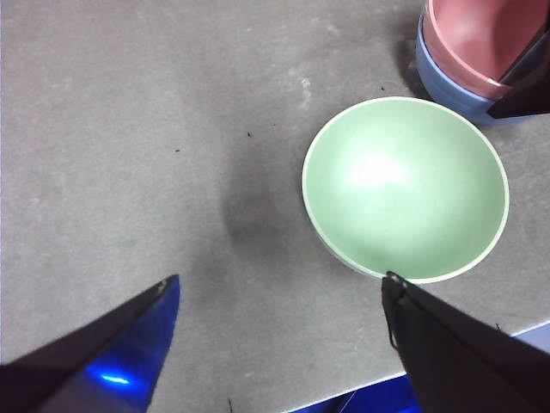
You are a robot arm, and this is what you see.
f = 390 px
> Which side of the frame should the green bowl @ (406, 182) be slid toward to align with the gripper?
left
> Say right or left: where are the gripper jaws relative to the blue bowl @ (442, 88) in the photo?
left
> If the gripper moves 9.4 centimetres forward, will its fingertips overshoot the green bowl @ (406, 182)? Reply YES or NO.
NO
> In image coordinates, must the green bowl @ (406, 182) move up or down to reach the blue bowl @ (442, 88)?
up
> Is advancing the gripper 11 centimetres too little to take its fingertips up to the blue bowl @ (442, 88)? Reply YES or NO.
YES
